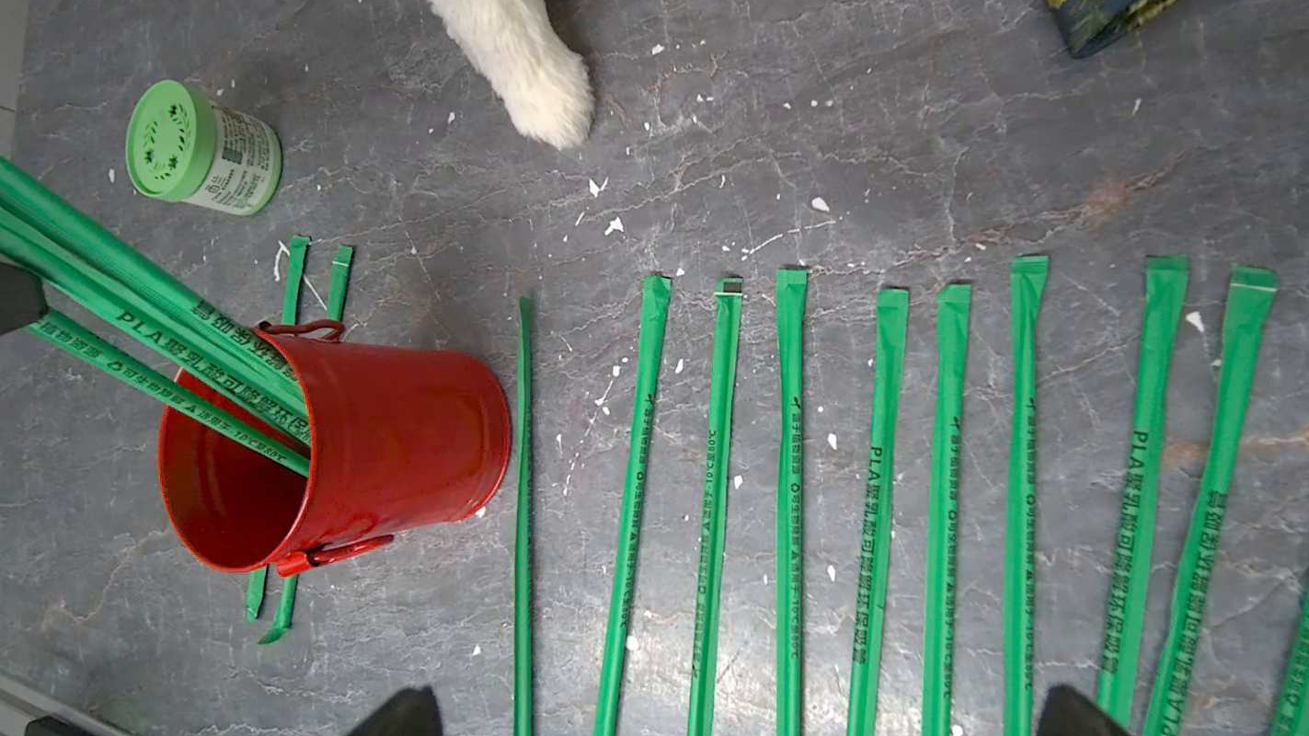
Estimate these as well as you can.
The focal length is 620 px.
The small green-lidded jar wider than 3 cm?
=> yes
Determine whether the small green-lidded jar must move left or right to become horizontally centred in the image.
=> right
